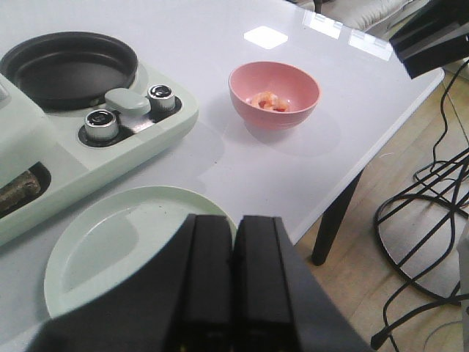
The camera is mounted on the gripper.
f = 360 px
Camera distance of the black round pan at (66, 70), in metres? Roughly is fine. 0.49 metres
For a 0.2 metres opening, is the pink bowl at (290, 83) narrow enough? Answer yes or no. Yes
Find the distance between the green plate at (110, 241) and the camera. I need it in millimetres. 374 millimetres
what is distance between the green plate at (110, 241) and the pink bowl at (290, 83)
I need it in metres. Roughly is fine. 0.36 metres
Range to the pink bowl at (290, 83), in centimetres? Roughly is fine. 57 centimetres
